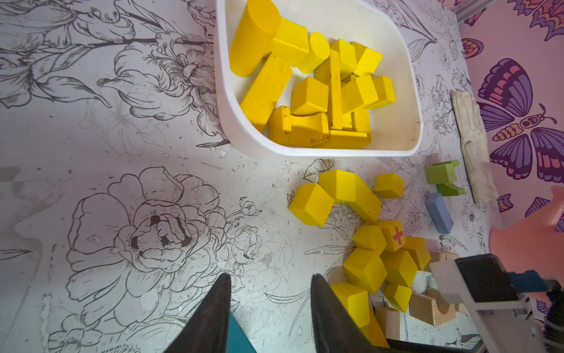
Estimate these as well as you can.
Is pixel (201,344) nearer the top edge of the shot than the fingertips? no
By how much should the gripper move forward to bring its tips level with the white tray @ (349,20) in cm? 21.3cm
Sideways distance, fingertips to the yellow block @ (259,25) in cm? left 1.0cm
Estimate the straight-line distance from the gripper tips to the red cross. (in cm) 21.7cm
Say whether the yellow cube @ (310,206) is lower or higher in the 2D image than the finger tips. higher
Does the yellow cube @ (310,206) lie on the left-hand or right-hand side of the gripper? right
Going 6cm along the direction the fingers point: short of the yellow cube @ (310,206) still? yes
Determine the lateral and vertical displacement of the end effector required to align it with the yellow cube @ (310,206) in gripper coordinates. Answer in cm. right 3.6cm and down 2.4cm
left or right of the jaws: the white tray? right
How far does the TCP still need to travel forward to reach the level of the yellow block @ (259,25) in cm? 11.9cm
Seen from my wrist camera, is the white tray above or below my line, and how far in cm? up 13.2cm
